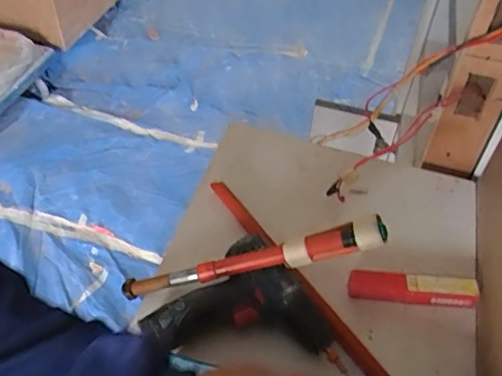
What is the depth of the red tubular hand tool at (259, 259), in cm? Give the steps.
Edges: (127, 296), (386, 227)
Real span parallel to the image plane: about 31.6 cm
Span in the image = sqrt((386 - 127)^2 + (296 - 227)^2) = 268 px
Focal length: about 510 px
Depth = focal length * real span / span in the image = 510 * 31.6 / 268 = 60.1 cm
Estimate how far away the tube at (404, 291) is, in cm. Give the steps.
Edges: (347, 283), (478, 294)
Real span parallel to the image plane: about 16.6 cm
Span in the image = sqrt((478 - 347)^2 + (294 - 283)^2) = 131 px
Depth = focal length * real span / span in the image = 510 * 16.6 / 131 = 64.6 cm
